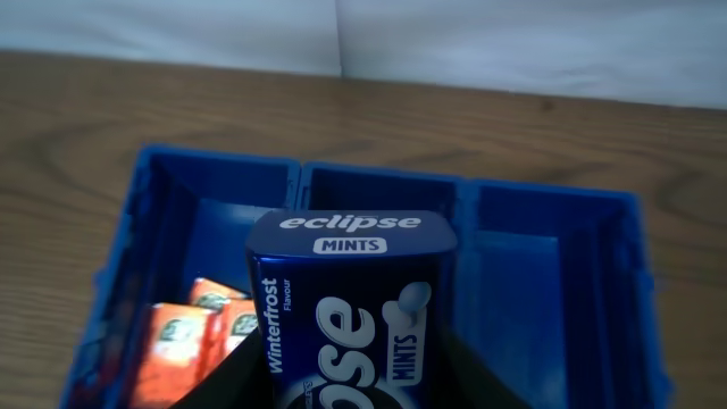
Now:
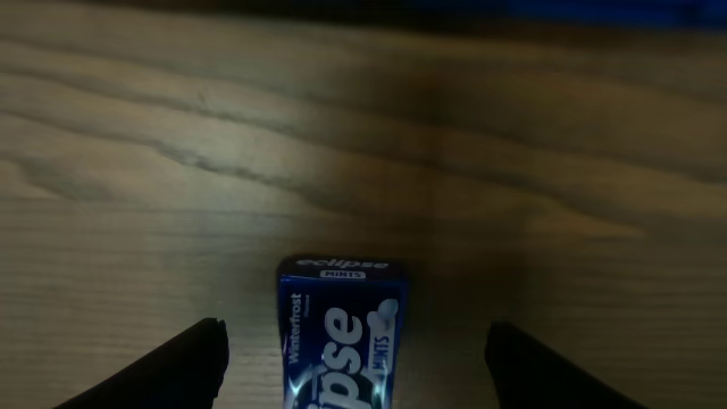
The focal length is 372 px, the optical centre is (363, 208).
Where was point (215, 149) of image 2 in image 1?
out of view
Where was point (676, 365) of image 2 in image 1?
out of view
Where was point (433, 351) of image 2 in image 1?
out of view
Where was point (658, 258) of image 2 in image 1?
out of view
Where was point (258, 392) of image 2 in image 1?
out of view
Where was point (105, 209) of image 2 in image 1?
out of view
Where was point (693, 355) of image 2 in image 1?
out of view
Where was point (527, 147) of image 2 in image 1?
out of view
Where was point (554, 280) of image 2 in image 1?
out of view
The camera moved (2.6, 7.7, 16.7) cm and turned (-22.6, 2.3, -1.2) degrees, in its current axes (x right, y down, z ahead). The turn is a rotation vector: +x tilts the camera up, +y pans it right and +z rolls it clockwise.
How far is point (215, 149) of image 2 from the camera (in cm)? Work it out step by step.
Match in image 1: out of view, so can't triangulate
Estimated depth ≈ 14.8 cm
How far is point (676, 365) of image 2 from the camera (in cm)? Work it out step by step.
Match in image 1: out of view, so can't triangulate
Estimated depth ≈ 16.0 cm
